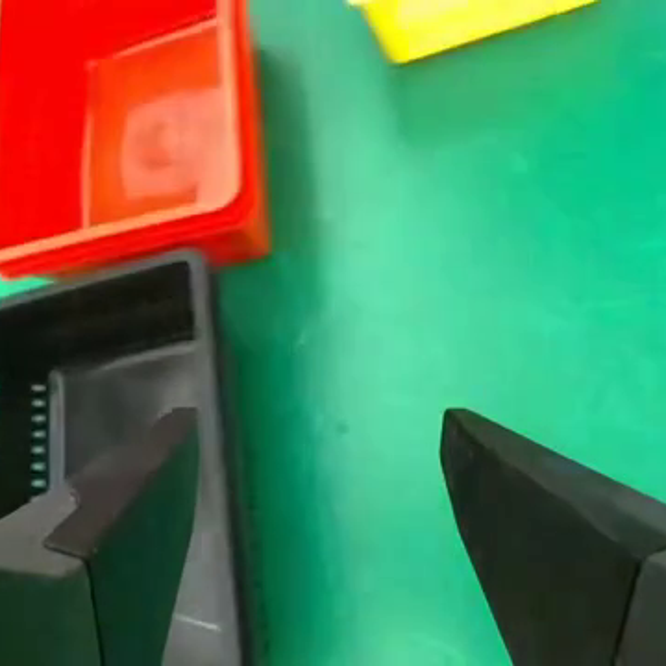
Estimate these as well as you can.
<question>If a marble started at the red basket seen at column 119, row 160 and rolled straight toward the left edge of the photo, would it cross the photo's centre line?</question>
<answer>no</answer>
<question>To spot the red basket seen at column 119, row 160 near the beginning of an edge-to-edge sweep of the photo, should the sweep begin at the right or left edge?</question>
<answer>left</answer>
